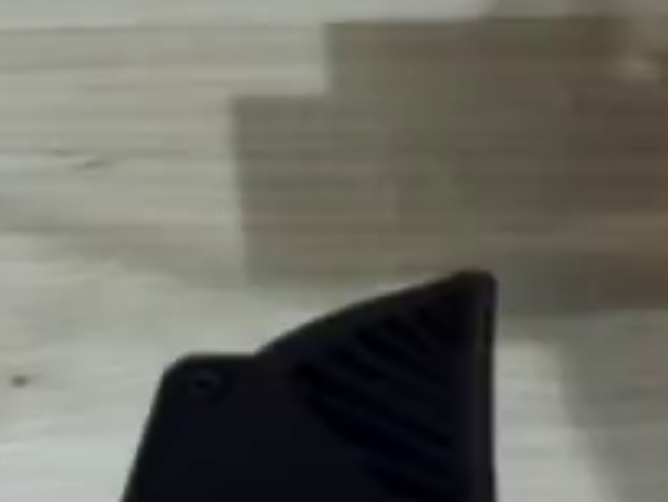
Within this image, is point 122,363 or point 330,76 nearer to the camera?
point 330,76

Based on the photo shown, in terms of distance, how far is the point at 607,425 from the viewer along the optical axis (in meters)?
0.243

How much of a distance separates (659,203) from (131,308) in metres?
0.104

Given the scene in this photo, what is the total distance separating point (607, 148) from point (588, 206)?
12 mm

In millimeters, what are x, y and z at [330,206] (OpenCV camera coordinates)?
(0, -8, 222)

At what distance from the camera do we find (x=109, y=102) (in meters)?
0.216

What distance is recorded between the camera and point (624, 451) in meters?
0.246

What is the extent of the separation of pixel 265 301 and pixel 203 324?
1.4 cm

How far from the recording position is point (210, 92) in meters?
0.213

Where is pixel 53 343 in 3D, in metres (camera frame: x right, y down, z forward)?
(-0.054, 0.018, 0.244)

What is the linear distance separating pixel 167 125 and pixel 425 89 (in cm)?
4.6

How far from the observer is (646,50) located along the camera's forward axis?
20.0 centimetres

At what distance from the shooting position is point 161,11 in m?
0.206

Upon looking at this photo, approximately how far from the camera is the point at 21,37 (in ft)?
0.694

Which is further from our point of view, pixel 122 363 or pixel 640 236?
pixel 122 363

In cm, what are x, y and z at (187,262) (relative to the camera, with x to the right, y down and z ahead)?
(-2.7, 0.2, 23.1)

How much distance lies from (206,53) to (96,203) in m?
0.038

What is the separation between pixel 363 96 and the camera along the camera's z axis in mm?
210

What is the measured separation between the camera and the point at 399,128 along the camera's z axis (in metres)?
0.212

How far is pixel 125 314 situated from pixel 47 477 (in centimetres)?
4.7
